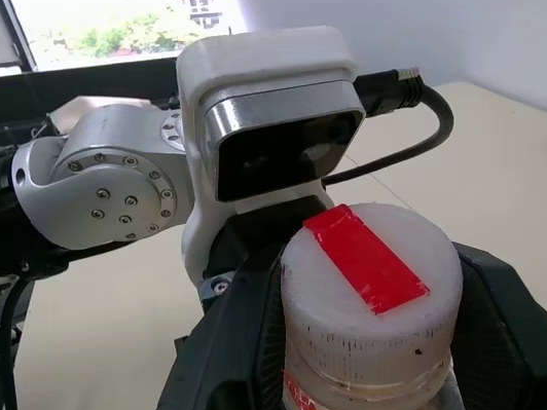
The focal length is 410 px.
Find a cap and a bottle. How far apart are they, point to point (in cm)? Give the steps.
Cap: at (368, 365), depth ≈ 7.3 cm
Bottle: at (372, 397), depth ≈ 7.9 cm
Gap in the image plane ≈ 0.9 cm
Depth gap = 7.9 − 7.3 = 0.6 cm
Total distance = √(gap in the image plane² + depth gap²) = √(0.9² + 0.6²) = 1.1 cm
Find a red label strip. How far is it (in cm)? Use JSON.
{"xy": [381, 278], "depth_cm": 7.6}
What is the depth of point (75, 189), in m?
0.18
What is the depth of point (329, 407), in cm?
8.4
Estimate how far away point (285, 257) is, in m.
0.09
